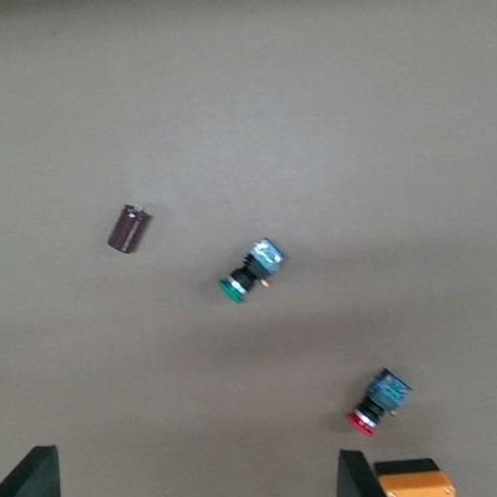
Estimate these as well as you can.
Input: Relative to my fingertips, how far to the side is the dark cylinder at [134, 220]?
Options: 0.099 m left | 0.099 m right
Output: 0.099 m left
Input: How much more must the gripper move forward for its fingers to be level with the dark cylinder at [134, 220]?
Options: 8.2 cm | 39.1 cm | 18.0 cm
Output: 39.1 cm
